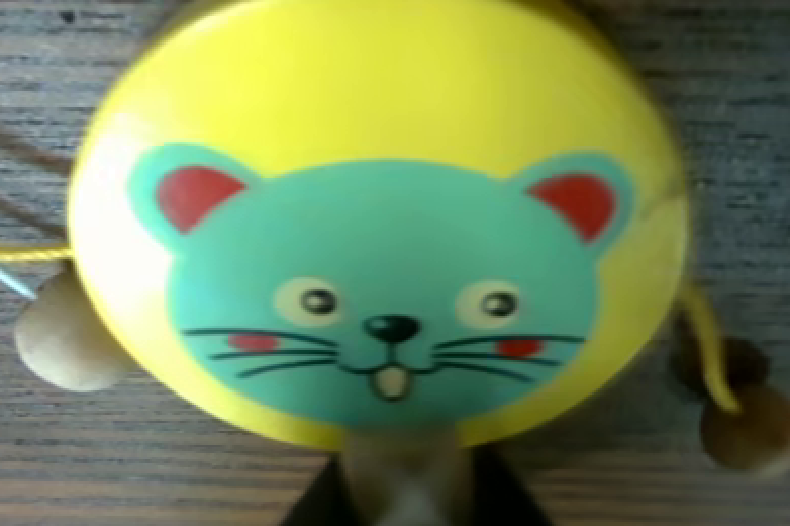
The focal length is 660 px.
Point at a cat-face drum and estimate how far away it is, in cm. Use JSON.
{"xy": [378, 199], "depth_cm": 4.7}
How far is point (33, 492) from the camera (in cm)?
9.9
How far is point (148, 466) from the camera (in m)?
0.09
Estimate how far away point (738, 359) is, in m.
0.08
